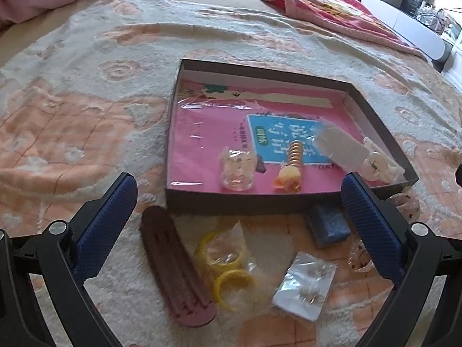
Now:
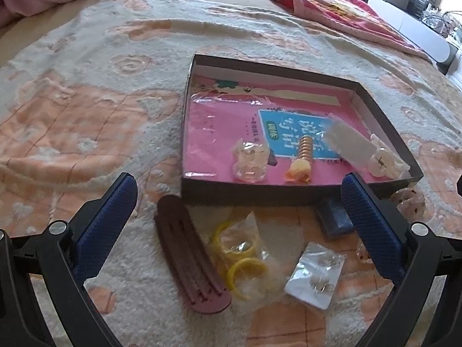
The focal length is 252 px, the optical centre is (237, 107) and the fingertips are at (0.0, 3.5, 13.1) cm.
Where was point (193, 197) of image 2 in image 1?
[179, 207]
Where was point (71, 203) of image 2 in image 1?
[58, 214]
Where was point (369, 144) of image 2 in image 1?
[362, 148]
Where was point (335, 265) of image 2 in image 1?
[325, 275]
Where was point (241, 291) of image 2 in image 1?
[227, 303]
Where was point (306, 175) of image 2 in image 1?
[295, 182]
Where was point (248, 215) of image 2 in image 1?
[235, 225]
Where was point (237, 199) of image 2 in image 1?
[224, 208]
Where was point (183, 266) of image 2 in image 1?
[168, 277]
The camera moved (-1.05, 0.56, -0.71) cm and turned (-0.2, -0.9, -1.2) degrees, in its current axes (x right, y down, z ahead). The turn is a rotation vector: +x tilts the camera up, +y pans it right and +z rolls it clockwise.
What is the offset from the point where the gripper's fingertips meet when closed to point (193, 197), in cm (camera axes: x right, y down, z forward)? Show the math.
Match in image 1: (179, 207)
Lens distortion: too large to triangulate
Depth by eye ~ 21.0 cm
Right of the camera ~ -3.8 cm
Down from the camera ~ 7.9 cm
Offset = (right, down, depth) - fingertips = (-3.8, 7.9, 21.0) - (0.0, 3.5, 13.1) = (-3.8, 4.4, 7.9) cm
If I closed now, would that point be between the fingertips? no
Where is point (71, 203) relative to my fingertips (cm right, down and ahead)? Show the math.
Match in image 1: (58, 214)
Lens distortion: too large to triangulate
Depth by eye ~ 17.8 cm
Right of the camera ~ -14.9 cm
Down from the camera ~ 8.6 cm
Offset = (right, down, depth) - fingertips = (-14.9, 8.6, 17.8) - (0.0, 3.5, 13.1) = (-14.9, 5.1, 4.7) cm
If I closed now, would that point be between the fingertips? no
